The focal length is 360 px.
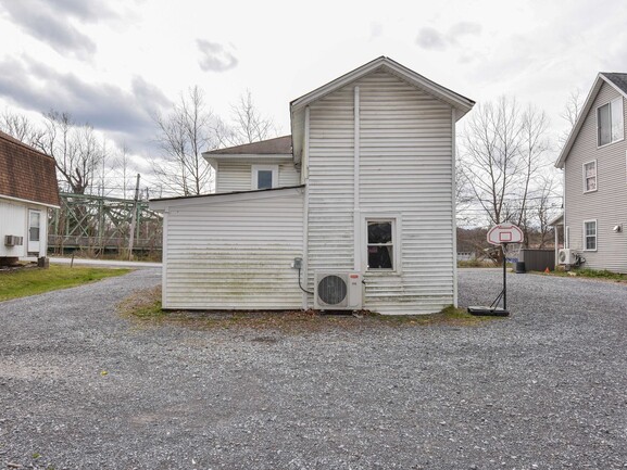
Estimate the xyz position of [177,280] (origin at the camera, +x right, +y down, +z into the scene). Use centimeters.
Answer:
(-295, 99, 763)

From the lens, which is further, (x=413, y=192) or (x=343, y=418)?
(x=413, y=192)

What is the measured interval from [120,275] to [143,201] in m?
13.4

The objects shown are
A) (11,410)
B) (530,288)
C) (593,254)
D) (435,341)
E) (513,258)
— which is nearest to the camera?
(11,410)

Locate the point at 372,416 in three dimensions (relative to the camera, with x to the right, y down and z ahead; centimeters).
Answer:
(50, 157, 311)

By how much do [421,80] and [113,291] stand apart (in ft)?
32.1

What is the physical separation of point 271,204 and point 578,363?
19.0ft

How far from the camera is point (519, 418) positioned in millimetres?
3118

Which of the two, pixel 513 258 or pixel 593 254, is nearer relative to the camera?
pixel 593 254

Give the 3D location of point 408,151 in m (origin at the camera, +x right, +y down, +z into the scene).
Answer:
(2.05, -1.83, 7.88)

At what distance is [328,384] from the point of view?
382 centimetres

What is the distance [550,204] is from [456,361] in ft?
97.4

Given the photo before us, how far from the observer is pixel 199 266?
7.67 metres

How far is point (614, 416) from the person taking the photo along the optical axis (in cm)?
319

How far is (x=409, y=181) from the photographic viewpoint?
308 inches

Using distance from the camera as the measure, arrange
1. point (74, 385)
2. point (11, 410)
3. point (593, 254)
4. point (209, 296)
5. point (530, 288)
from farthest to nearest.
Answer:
1. point (593, 254)
2. point (530, 288)
3. point (209, 296)
4. point (74, 385)
5. point (11, 410)

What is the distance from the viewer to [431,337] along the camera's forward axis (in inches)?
237

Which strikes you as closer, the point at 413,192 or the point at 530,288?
the point at 413,192

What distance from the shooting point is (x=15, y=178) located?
45.2 ft

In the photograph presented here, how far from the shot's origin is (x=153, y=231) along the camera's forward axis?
92.6 ft

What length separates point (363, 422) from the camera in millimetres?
2981

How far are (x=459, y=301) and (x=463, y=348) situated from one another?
4.16m

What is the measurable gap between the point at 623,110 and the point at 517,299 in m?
10.9
